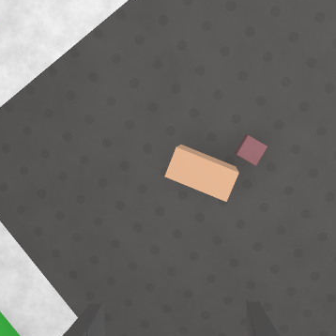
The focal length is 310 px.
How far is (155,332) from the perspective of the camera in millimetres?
518

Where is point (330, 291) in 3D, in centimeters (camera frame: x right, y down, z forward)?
(25.5, 19.3, 46.6)

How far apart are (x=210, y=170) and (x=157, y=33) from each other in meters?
0.22

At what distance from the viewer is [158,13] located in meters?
0.45

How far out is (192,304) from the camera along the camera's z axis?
50.3 centimetres

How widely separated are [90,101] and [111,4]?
725 mm

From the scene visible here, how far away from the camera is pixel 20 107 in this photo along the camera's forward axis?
1.638ft

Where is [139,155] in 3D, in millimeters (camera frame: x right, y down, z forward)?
(-43, -20, 482)

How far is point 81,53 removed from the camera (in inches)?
18.65

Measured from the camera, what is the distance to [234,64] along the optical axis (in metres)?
0.44

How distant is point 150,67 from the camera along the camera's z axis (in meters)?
0.46

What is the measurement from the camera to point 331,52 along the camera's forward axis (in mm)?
420
